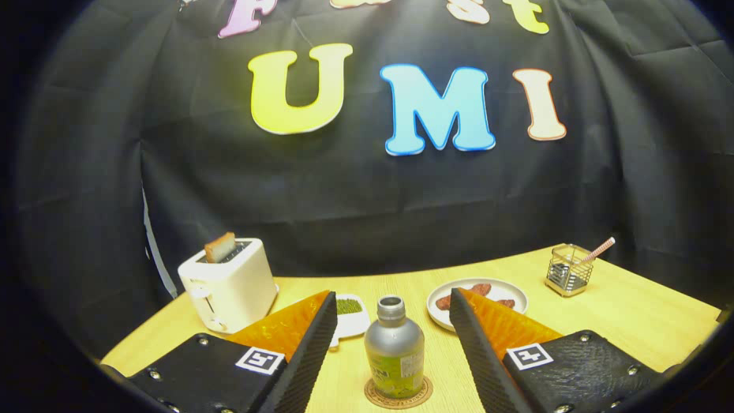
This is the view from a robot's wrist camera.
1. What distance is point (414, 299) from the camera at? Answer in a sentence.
From the viewpoint of this photo, point (414, 299) is 48.0 cm away.
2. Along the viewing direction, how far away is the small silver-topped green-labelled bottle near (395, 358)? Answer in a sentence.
The picture puts the small silver-topped green-labelled bottle near (395, 358) at a depth of 16.7 cm.
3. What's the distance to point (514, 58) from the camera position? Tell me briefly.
Point (514, 58) sits 58.4 cm from the camera.
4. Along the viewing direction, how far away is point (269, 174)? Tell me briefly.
The z-distance from the camera to point (269, 174) is 63.4 cm.
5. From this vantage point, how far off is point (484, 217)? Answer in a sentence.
In this image, the depth of point (484, 217) is roughly 66.8 cm.
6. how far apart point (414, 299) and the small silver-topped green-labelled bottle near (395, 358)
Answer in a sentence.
The distance from point (414, 299) to the small silver-topped green-labelled bottle near (395, 358) is 33.2 cm.
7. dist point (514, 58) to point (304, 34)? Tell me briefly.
The distance from point (514, 58) to point (304, 34) is 65.4 cm.
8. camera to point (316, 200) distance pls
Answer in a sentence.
The estimated depth of point (316, 200) from the camera is 64.9 cm.
